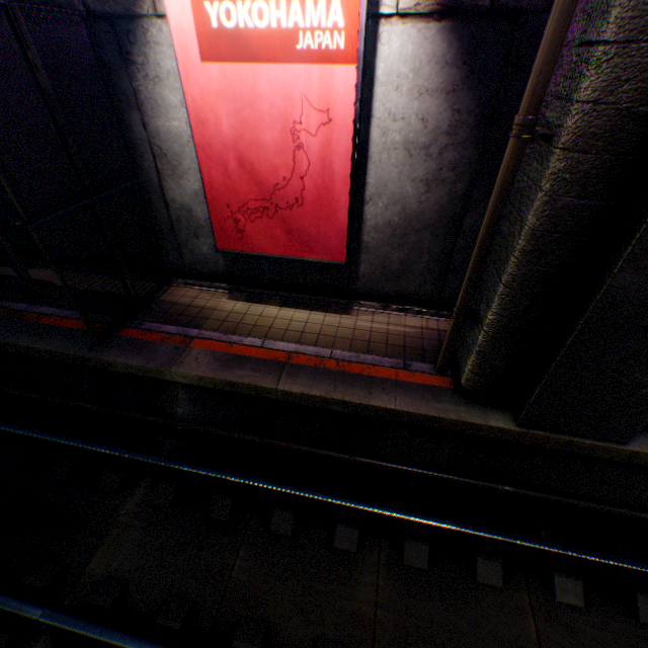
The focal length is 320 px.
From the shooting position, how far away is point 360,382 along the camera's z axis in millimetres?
5680

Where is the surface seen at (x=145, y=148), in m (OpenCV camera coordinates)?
(-3.47, -3.41, 6.29)

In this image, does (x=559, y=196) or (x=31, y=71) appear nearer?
(x=559, y=196)

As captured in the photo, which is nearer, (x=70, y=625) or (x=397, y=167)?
(x=70, y=625)

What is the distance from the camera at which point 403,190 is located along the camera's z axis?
581 centimetres

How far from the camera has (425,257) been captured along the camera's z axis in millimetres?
6500

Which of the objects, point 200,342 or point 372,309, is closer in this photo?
point 200,342

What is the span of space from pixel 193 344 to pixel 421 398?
439cm

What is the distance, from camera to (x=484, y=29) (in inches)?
172

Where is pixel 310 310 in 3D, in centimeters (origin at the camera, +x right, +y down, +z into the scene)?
(-31, -31, 729)

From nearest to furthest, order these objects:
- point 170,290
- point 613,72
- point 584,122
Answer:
point 613,72, point 584,122, point 170,290

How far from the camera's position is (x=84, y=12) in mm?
5109

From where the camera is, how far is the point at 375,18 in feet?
14.8

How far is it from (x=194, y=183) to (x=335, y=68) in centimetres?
356

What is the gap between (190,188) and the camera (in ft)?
21.7

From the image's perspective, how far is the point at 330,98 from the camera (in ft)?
15.1

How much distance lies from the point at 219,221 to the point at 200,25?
9.06ft

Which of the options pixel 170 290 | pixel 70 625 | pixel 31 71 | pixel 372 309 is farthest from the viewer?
pixel 170 290

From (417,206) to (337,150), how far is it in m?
1.83

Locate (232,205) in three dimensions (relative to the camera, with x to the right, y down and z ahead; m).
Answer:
(-1.67, -2.17, 5.92)

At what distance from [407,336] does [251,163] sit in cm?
431

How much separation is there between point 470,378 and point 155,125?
7161 millimetres

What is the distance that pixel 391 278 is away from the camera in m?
6.94
